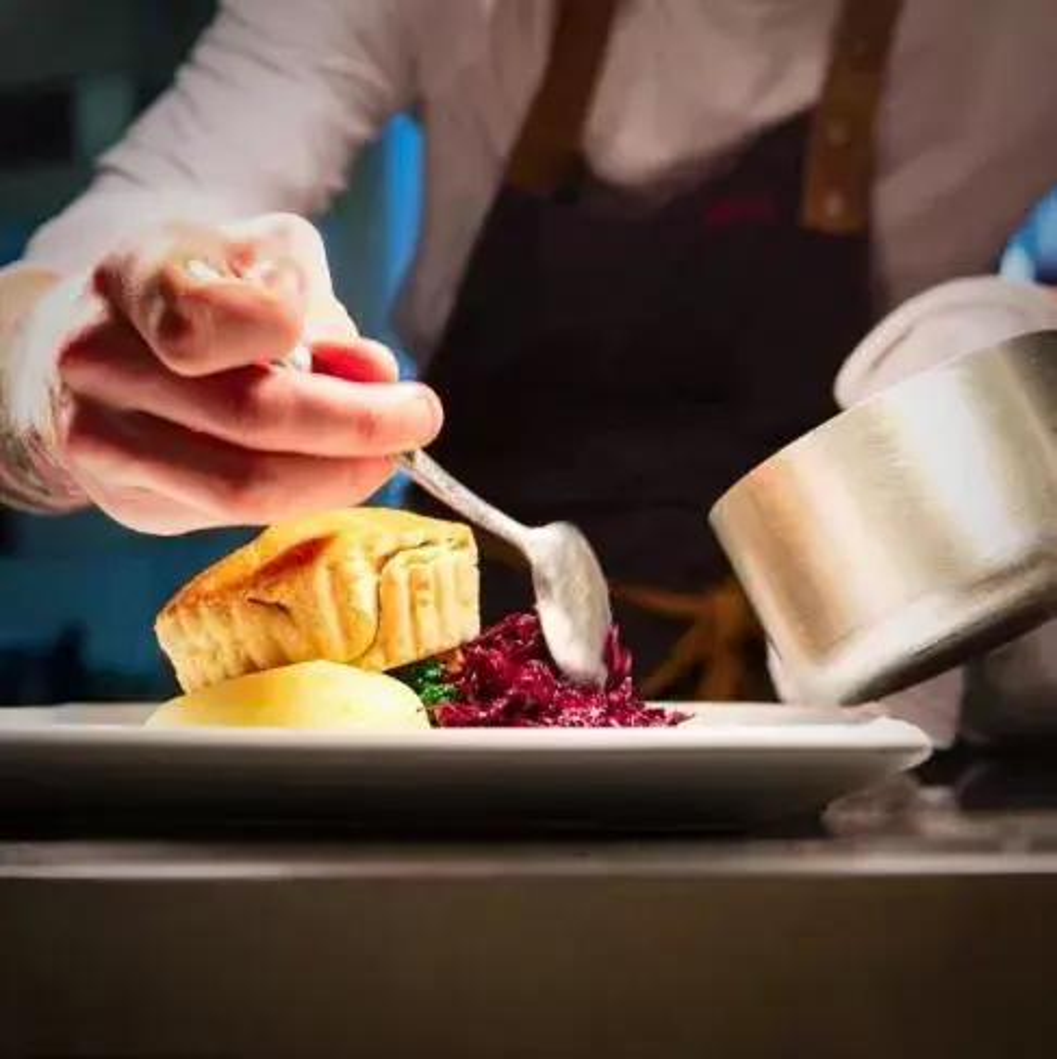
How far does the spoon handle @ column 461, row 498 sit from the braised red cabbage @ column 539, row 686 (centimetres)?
8.4 centimeters
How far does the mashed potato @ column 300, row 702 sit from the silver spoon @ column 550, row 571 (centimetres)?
18.4 centimeters
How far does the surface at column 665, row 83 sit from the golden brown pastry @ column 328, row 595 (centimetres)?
35.3 centimeters
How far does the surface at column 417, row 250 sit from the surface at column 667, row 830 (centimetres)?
42.4 centimeters
